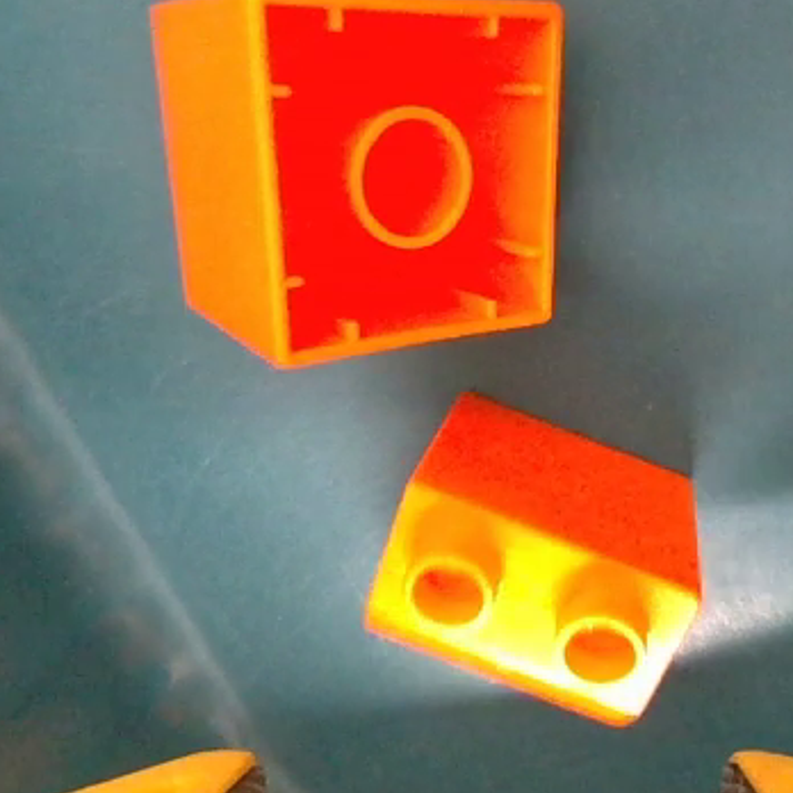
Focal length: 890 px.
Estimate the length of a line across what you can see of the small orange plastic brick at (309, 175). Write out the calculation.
Real span ≈ 4.2 cm
Opposite edges: (169, 175), (554, 175)
Apparent span = 554 - 169 = 385 px
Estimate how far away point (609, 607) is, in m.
0.09
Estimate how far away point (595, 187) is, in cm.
10.2
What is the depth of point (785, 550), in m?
0.12
